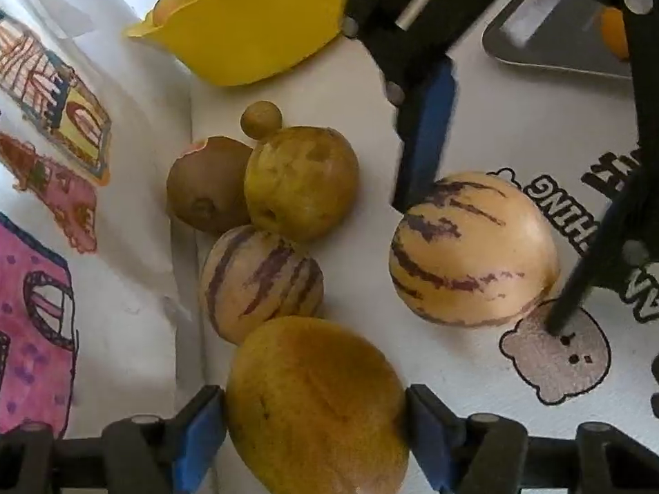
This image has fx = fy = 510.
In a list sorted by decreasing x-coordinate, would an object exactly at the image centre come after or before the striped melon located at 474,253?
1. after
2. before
1
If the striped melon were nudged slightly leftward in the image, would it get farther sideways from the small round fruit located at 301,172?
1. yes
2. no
2
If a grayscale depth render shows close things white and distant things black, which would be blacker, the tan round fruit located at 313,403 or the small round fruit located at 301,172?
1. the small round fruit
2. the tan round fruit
1
